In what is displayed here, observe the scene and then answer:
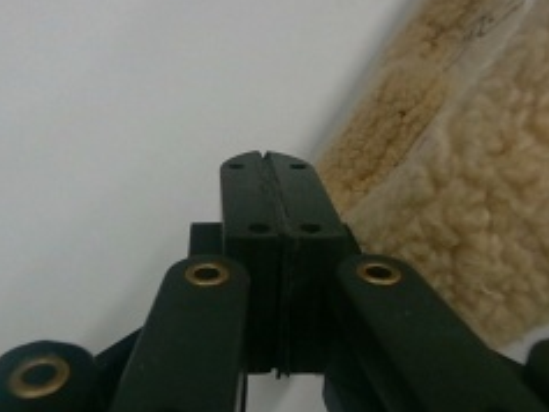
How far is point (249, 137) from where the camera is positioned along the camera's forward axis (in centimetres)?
21.0

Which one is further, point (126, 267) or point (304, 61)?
point (304, 61)

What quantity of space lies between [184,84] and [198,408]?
0.188 meters

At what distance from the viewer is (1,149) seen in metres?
0.186

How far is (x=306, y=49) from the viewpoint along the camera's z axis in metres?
0.247

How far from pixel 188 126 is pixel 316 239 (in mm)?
136

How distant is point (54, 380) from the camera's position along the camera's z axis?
0.058 meters

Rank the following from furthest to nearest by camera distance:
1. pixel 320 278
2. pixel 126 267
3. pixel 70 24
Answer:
pixel 70 24
pixel 126 267
pixel 320 278

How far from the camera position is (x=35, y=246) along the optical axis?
0.166 meters

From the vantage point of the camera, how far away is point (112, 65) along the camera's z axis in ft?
0.726

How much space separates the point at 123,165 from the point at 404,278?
0.460 feet

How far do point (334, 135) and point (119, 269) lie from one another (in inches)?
4.23

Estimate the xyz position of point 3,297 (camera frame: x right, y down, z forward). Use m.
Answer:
(-0.088, 0.030, 0.154)

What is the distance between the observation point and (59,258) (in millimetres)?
166

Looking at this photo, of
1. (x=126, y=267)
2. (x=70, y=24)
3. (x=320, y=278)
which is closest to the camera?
(x=320, y=278)

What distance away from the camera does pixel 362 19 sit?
0.884 feet

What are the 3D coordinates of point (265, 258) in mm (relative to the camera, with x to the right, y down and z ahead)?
(-2, 9, 87)

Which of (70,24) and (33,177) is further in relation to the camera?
(70,24)

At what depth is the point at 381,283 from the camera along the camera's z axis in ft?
0.252

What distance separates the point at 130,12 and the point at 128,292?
0.150m

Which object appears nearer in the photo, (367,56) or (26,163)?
(26,163)

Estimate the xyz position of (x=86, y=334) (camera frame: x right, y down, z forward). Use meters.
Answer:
(-0.059, 0.040, 0.152)
